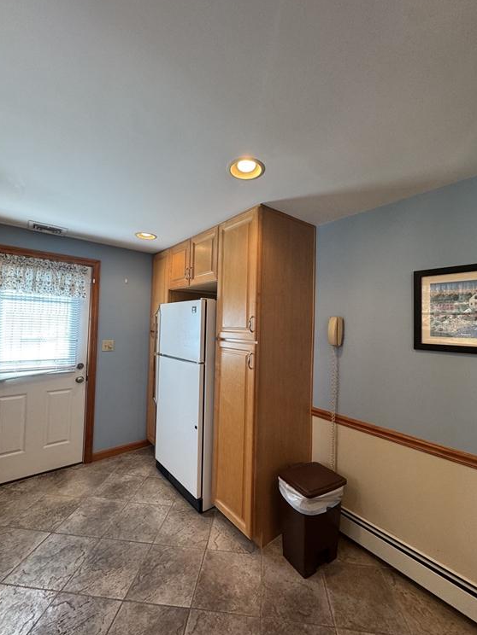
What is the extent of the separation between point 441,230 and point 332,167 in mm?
733

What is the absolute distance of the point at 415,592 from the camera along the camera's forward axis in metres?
1.49

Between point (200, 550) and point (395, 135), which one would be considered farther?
point (200, 550)

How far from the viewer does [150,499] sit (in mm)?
2213

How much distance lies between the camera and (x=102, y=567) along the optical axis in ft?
5.23

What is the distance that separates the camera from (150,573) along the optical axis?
1.57 metres

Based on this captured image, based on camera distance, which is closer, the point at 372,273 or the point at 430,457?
the point at 430,457

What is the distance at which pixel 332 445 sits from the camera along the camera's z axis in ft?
6.33

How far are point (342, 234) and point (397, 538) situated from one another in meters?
1.96

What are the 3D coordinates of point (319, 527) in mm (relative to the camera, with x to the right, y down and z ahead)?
(474, 1233, 1588)

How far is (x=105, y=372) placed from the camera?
2886 millimetres

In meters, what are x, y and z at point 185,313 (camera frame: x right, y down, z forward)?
(-0.44, -0.03, 2.22)

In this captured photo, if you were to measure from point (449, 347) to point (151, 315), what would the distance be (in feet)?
9.09

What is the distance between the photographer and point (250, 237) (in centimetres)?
184

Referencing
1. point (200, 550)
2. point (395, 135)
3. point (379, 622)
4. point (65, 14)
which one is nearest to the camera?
point (65, 14)

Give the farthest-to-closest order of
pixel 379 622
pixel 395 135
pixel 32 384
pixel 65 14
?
pixel 32 384 > pixel 379 622 > pixel 395 135 > pixel 65 14

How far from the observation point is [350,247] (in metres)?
1.90

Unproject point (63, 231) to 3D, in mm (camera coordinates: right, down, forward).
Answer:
(-1615, -795, 2480)

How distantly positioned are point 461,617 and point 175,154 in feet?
8.81

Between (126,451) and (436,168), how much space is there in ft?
11.7

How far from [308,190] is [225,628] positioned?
90.5 inches

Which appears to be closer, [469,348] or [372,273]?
[469,348]

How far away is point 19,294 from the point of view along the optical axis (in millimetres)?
2432
